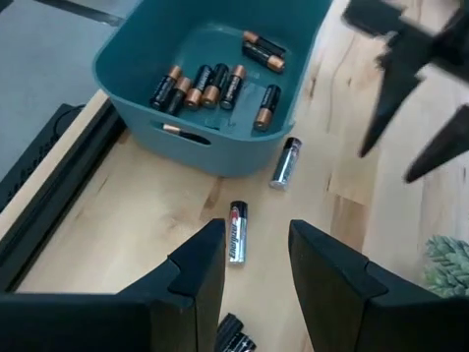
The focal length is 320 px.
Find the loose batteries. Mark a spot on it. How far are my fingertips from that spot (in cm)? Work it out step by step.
Where the fingertips would meet: pixel (260, 235), depth ≈ 11.0 cm
Loose batteries: pixel (237, 233), depth ≈ 24.0 cm
Ahead = object depth − fingertip depth = 24.0 − 11.0 = 13.0 cm
Right of the fingertips ≈ -0.5 cm
Down from the fingertips ≈ 2.1 cm
Straight-line distance = √(ahead² + right² + down²) = √(13.0² + (-0.5)² + 2.1²) = 13.2 cm
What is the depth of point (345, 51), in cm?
36.6
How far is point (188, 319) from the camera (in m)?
0.055
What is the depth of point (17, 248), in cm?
21.5
